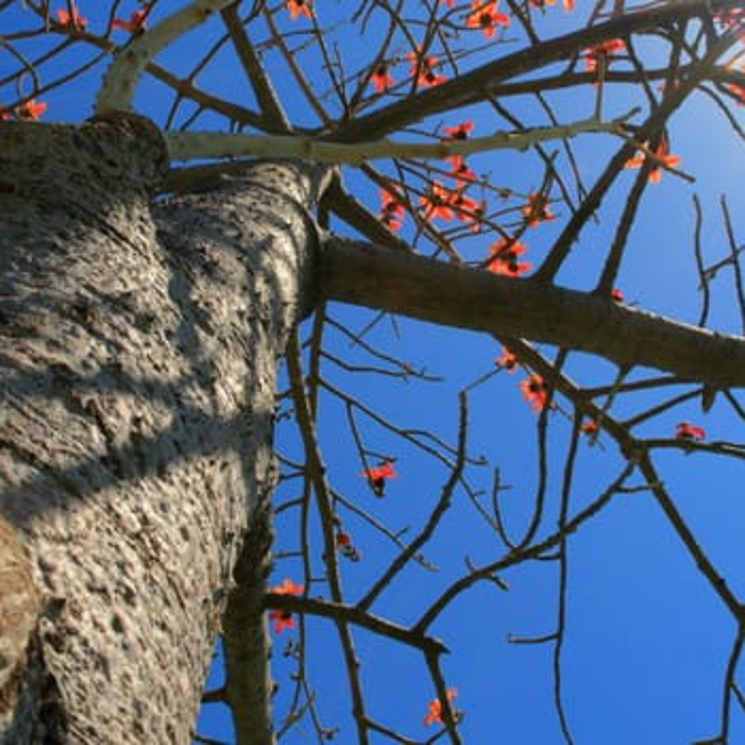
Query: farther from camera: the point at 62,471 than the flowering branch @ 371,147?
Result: No
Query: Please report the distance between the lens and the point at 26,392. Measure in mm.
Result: Approx. 1713 millimeters
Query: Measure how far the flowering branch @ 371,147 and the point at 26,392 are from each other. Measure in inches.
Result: Approx. 43.3 inches
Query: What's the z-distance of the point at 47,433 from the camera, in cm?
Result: Approx. 168.7 centimeters
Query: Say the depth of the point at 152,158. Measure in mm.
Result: Approx. 2421 millimeters
